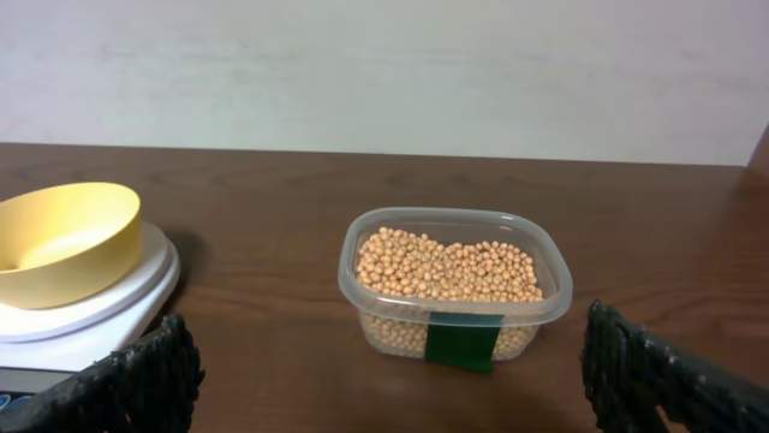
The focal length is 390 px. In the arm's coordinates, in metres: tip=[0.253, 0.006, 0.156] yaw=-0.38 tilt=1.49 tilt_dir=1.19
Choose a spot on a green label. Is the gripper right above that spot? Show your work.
Green label: pixel (460, 344)
Going straight down, the gripper lands: below the picture
Gap right in the picture ≈ 0.056 m
Gap up in the picture ≈ 0.127 m
Picture right, in the arm's axes = (cos(yaw), sin(yaw)) = (cos(-0.38), sin(-0.38)) = (0.929, -0.371)
Picture up, in the arm's axes = (-sin(yaw), cos(yaw)) = (0.371, 0.929)
Move = gap right × picture right + gap up × picture up = 0.056 × (0.929, -0.371) + 0.127 × (0.371, 0.929) = (0.099, 0.097) m
Target = tip + move = (0.253, 0.006) + (0.099, 0.097) = (0.352, 0.103) m
Length of the move = √(0.099² + 0.097²) = 0.139 m
Lined up (within 0.02 m)? 0.139 ≥ 0.02, so no
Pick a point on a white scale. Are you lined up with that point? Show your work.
White scale: pixel (57, 338)
Going straight down, the gripper lands: below the picture
Gap right in the picture ≈ -0.231 m
Gap up in the picture ≈ 0.129 m
Picture right, in the arm's axes = (cos(yaw), sin(yaw)) = (cos(-0.38), sin(-0.38)) = (0.929, -0.371)
Picture up, in the arm's axes = (-sin(yaw), cos(yaw)) = (0.371, 0.929)
Move = gap right × picture right + gap up × picture up = -0.231 × (0.929, -0.371) + 0.129 × (0.371, 0.929) = (-0.167, 0.206) m
Target = tip + move = (0.253, 0.006) + (-0.167, 0.206) = (0.086, 0.212) m
Length of the move = √((-0.167)² + 0.206²) = 0.265 m
Lined up (within 0.02 m)? 0.265 ≥ 0.02, so no
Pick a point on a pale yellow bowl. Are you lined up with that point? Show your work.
Pale yellow bowl: pixel (70, 224)
Going straight down, the gripper lands: below the picture
Gap right in the picture ≈ -0.269 m
Gap up in the picture ≈ 0.217 m
Picture right, in the arm's axes = (cos(yaw), sin(yaw)) = (cos(-0.38), sin(-0.38)) = (0.929, -0.371)
Picture up, in the arm's axes = (-sin(yaw), cos(yaw)) = (0.371, 0.929)
Move = gap right × picture right + gap up × picture up = -0.269 × (0.929, -0.371) + 0.217 × (0.371, 0.929) = (-0.169, 0.301) m
Target = tip + move = (0.253, 0.006) + (-0.169, 0.301) = (0.084, 0.307) m
Length of the move = √((-0.169)² + 0.301²) = 0.345 m
Lined up (within 0.02 m)? 0.345 ≥ 0.02, so no
